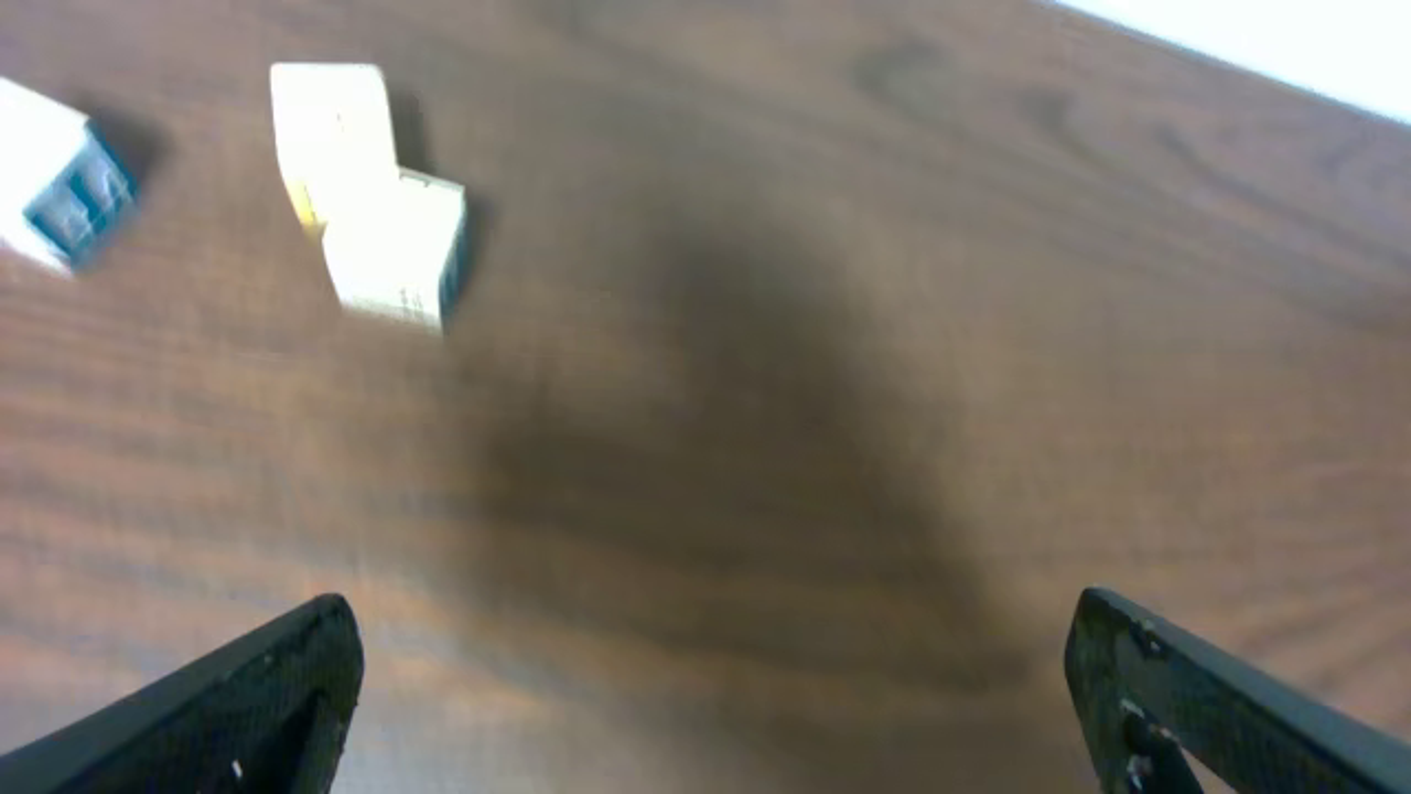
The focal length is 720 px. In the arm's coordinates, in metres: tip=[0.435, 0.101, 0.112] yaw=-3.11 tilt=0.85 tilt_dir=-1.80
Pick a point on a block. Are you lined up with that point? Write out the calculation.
Block: at (67, 179)
Where the gripper would land if lowered straight down: (580, 670)
Gap right in the image: about -0.140 m
Gap up in the image: about 0.113 m
Image right, in the arm's axes = (cos(yaw), sin(yaw)) = (cos(-3.11), sin(-3.11)) = (-1.000, -0.032)
Image up, in the arm's axes = (-sin(yaw), cos(yaw)) = (0.032, -1.000)
Move = gap right * image right + gap up * image up = -0.140 * (-1.000, -0.032) + 0.113 * (0.032, -1.000) = (0.144, -0.109) m
Goal = tip + move = (0.435, 0.101) + (0.144, -0.109) = (0.579, -0.008) m
Distance to move = sqrt(0.144^2 + (-0.109)^2) = 0.181 m
Lined up (within 0.02 m)? 0.181 >= 0.02, so no
